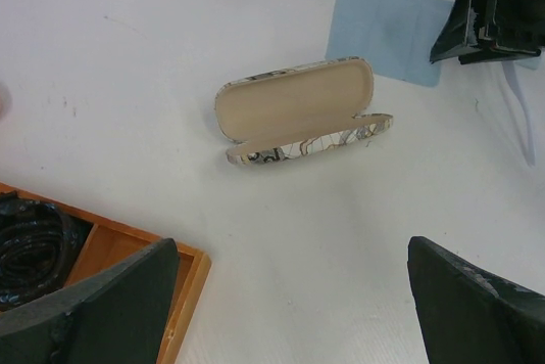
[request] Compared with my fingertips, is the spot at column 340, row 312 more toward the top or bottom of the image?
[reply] Bottom.
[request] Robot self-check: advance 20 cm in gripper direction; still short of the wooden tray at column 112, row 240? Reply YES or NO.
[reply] NO.
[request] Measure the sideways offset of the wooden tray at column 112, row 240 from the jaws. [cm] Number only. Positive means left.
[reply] 15.6
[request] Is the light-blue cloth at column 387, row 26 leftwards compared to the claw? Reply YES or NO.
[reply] NO.
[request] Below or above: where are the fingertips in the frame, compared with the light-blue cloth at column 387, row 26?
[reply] Below.
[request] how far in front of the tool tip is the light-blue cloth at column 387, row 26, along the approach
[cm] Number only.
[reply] 36.5
